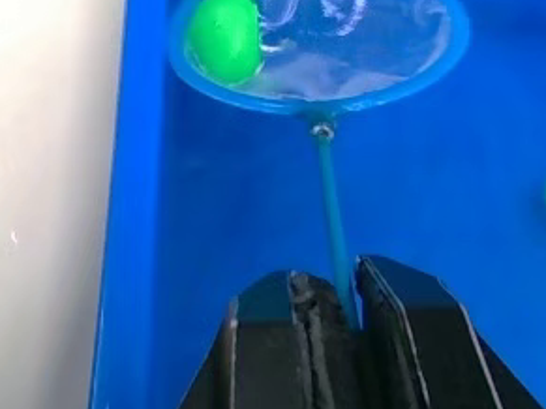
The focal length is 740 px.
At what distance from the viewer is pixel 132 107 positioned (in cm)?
17.8

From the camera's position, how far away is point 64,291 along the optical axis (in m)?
0.220

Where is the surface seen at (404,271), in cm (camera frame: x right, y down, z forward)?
(1.5, 0.8, 8.3)

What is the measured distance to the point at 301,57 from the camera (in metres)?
0.190

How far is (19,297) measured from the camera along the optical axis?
217 mm

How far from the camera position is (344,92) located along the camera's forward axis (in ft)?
0.595

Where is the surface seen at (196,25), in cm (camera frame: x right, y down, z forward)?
(-1.9, -4.4, 18.0)

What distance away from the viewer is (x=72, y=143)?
9.69 inches

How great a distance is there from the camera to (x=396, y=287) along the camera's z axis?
0.078 meters

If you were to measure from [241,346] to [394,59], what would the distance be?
5.36 inches

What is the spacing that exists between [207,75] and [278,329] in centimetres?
11.4

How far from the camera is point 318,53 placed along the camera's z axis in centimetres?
19.1

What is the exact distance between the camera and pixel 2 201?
233 millimetres

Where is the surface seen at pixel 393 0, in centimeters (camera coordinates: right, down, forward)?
(3.3, -5.6, 20.3)
